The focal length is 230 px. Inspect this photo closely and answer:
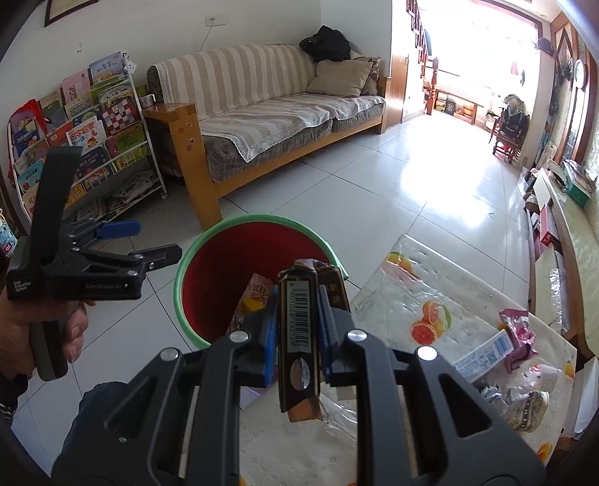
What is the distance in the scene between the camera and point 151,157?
3.716 feet

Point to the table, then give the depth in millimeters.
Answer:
(393, 299), 303 millimeters

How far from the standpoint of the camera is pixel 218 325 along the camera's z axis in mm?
385

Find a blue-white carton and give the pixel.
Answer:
(483, 355)

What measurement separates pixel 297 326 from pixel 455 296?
0.325 metres

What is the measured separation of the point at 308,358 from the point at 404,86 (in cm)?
283.9

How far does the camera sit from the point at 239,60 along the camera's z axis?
3.875 ft

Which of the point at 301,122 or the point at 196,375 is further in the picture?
the point at 301,122

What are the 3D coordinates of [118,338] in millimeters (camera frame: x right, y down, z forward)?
(-706, 412, 631)

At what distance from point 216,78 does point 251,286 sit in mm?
1368

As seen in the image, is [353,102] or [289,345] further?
[353,102]

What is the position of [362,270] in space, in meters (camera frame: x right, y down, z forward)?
(0.255, 0.143, 0.885)

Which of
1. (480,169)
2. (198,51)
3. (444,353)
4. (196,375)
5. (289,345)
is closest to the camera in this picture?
(196,375)

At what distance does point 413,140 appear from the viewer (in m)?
1.948

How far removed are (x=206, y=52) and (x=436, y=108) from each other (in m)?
4.225

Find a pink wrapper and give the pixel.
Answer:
(519, 337)

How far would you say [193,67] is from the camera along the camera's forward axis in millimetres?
999

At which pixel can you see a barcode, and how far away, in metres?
(300, 329), 0.095 metres

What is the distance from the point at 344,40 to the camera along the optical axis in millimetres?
1569

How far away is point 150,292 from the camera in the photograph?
80.2 centimetres

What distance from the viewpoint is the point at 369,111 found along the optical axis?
1.577 m
